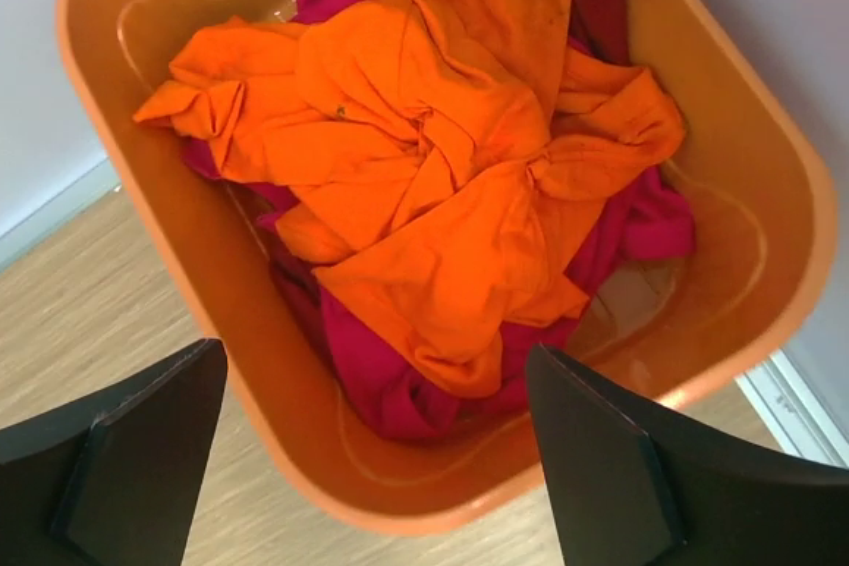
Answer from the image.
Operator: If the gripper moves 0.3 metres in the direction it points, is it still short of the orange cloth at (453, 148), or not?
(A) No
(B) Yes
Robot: (A) No
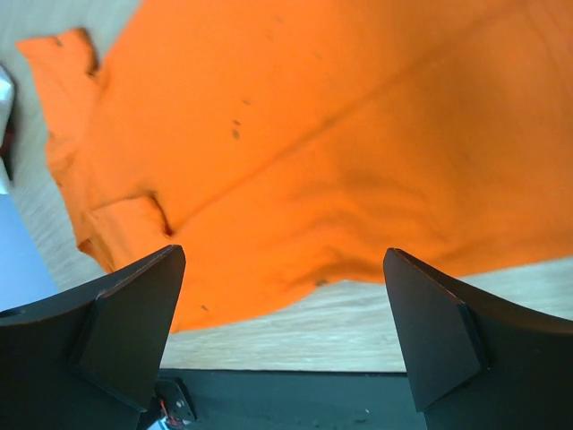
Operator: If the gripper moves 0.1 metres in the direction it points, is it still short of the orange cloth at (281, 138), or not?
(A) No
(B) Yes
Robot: (B) Yes
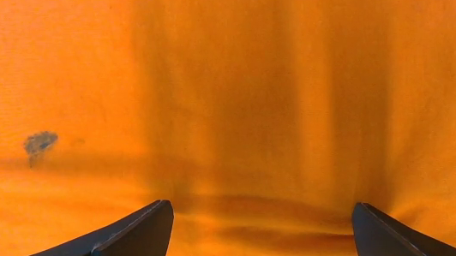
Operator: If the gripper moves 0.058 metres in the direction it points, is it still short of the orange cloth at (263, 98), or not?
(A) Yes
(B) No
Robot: (B) No
